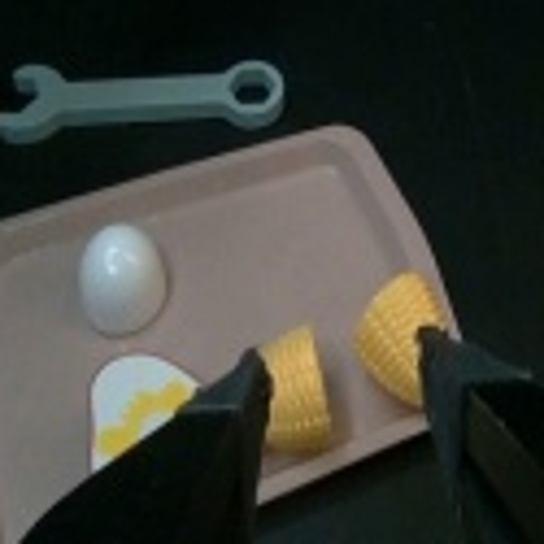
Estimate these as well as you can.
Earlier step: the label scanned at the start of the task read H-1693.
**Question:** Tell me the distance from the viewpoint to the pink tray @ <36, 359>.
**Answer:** 0.313 m

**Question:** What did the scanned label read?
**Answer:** The scanned label read H-1693.

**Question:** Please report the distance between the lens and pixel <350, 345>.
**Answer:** 0.314 m

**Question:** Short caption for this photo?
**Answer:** Toy food on a tray beside a wrench

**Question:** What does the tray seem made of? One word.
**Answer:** Plastic

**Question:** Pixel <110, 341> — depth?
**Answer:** 0.317 m

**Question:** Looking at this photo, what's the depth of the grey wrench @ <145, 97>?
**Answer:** 0.394 m

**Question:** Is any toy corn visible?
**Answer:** Yes, there are yellow toy corn pieces.

